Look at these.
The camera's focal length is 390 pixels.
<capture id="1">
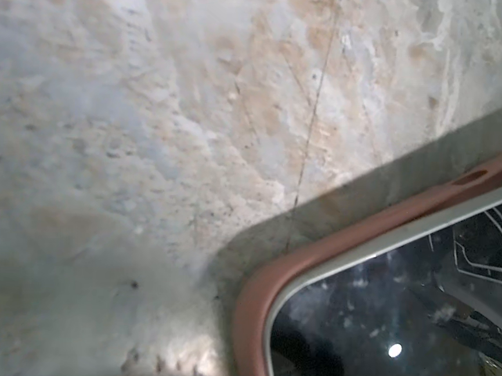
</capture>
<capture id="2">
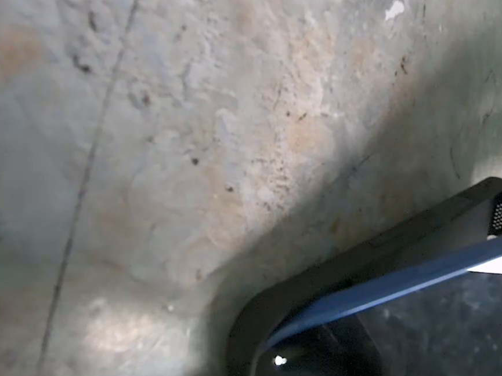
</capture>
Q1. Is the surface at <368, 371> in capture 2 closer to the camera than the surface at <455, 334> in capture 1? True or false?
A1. true

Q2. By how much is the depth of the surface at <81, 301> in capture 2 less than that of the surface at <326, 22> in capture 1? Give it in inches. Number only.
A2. 1.2

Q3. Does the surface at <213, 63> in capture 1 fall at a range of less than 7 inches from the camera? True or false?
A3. true

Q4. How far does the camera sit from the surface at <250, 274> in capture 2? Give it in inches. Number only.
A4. 3.8

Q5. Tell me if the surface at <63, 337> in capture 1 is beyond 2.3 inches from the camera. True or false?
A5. true

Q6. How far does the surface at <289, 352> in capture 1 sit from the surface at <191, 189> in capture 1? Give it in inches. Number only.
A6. 1.6

